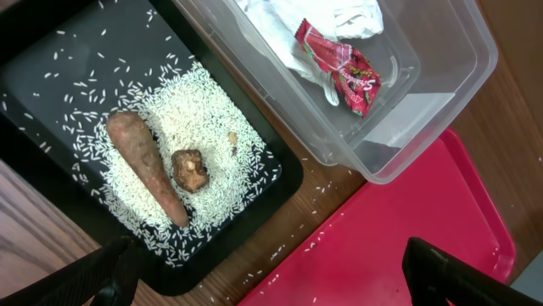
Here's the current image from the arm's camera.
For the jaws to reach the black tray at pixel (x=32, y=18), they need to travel 193 mm to the left, 73 mm up and 175 mm forward.
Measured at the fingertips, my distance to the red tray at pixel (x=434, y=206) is 382 mm.
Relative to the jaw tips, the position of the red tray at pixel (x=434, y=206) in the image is higher.
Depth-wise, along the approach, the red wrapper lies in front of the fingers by 240 mm.
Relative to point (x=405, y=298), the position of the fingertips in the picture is higher.
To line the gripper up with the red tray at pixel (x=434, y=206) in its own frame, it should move 234 mm to the right and 169 mm down.
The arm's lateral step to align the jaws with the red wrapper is 74 mm to the right.
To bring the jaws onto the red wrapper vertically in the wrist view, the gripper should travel 33 mm up.
